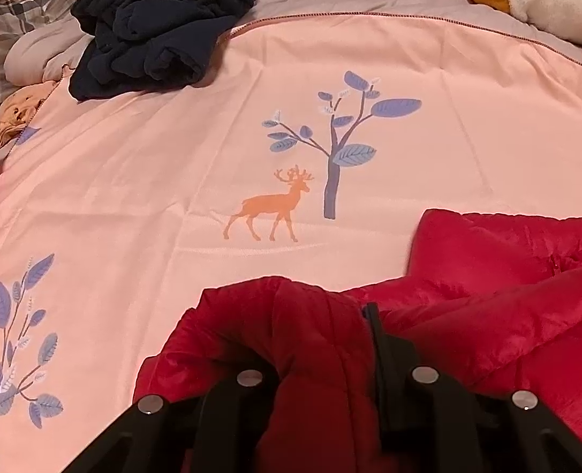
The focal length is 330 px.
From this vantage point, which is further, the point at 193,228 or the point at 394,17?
the point at 394,17

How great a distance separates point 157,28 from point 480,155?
16.31 inches

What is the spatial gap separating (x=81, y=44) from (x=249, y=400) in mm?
664

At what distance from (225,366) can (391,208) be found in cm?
18.1

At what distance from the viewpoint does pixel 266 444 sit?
2.68 inches

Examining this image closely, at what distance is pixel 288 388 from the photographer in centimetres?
8.1

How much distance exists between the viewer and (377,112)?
322 millimetres

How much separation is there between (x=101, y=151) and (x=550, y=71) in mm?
597

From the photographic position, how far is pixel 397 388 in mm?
75

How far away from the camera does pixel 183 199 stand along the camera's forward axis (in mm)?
269

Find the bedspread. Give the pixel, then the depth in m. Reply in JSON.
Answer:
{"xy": [179, 160], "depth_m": 0.303}

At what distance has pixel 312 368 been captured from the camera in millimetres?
84

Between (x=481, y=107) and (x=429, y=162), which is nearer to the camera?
(x=429, y=162)

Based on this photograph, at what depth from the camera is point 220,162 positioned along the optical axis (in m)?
0.294

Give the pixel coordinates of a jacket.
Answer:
(580, 338)

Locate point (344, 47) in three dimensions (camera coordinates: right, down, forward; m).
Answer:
(0.063, -0.247, 0.378)

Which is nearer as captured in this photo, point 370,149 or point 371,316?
point 371,316

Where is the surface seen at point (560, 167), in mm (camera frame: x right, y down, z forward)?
(275, -72, 251)

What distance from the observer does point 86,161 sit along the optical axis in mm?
327
